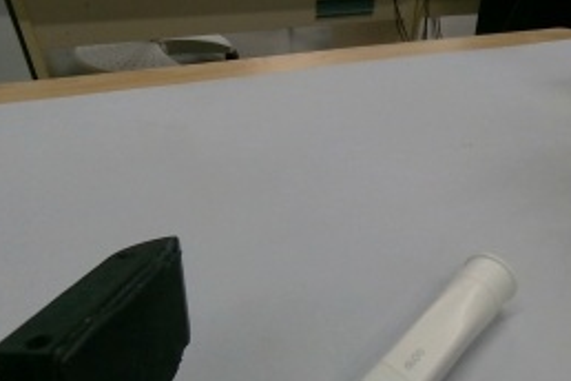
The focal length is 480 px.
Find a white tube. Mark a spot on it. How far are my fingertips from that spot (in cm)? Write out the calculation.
Where the fingertips would meet: pixel (393, 258), depth ≈ 11.4 cm
White tube: pixel (401, 379), depth ≈ 17.0 cm
Forward = object depth − fingertip depth = 17.0 − 11.4 = 5.6 cm
Right of the fingertips ≈ 0.8 cm
Down from the fingertips ≈ 4.7 cm
Distance = √(forward² + right² + down²) = √(5.6² + 0.8² + 4.7²) = 7.4 cm
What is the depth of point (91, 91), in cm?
41.6
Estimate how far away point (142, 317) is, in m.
0.075
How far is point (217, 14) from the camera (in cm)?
135.4
